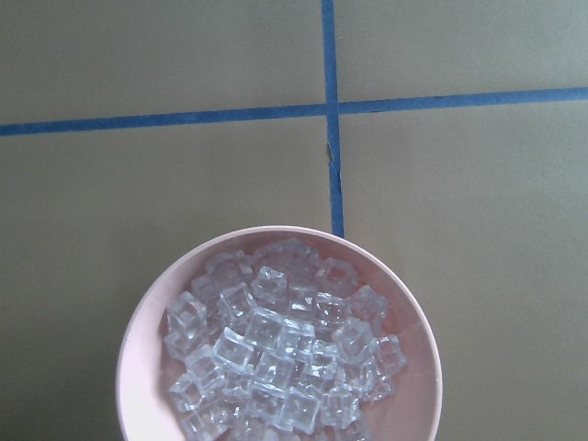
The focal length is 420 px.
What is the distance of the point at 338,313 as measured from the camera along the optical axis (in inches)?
12.11

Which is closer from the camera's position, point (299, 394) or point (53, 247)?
point (299, 394)

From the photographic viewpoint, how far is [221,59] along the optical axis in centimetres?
36.4

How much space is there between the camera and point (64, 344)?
0.366m

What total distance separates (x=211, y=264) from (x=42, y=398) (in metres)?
0.212

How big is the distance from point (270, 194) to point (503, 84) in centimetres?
21.6

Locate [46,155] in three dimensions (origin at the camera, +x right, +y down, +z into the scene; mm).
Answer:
(-216, -55, 368)

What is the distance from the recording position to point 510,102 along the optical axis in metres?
0.356

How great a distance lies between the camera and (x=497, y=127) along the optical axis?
35.7 centimetres

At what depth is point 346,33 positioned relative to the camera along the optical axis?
14.21 inches

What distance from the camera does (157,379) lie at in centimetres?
30.7

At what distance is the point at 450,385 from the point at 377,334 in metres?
0.101

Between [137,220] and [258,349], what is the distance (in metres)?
0.156

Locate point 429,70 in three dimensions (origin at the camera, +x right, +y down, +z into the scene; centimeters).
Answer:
(11.3, -12.6, 35.8)

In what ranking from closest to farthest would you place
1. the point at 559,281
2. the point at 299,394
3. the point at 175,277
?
the point at 175,277 < the point at 299,394 < the point at 559,281

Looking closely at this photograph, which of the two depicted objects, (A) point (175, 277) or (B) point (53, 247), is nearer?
(A) point (175, 277)

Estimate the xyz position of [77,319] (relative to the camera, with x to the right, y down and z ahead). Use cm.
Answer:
(-18.8, 8.6, 36.6)

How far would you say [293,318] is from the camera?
0.305 metres

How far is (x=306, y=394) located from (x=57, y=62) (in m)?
0.344

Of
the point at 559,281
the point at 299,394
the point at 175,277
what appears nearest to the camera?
the point at 175,277

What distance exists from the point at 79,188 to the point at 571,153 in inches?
16.51

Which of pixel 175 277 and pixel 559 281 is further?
pixel 559 281

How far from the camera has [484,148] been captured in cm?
35.7
